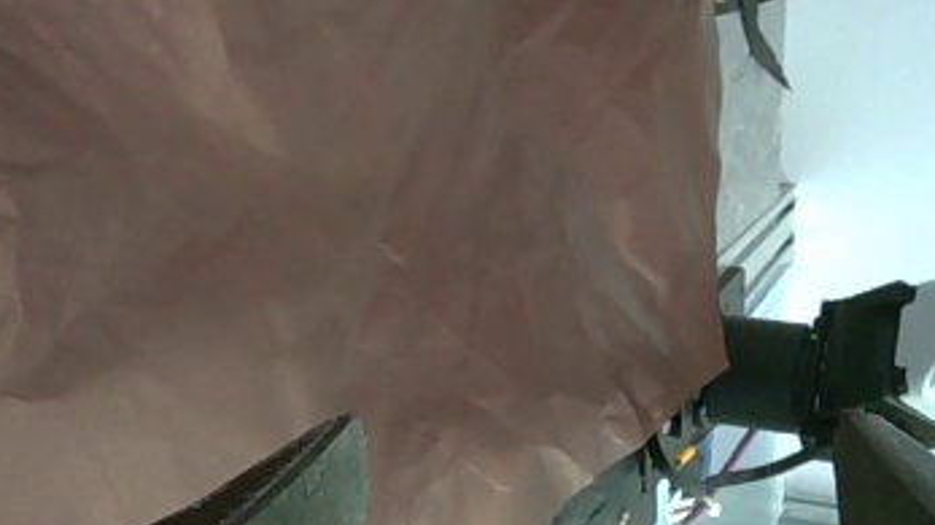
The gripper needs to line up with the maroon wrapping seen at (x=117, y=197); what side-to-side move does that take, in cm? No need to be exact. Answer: Looks like 9 centimeters to the left.
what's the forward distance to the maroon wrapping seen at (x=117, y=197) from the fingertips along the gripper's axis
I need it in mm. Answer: 62 millimeters forward.
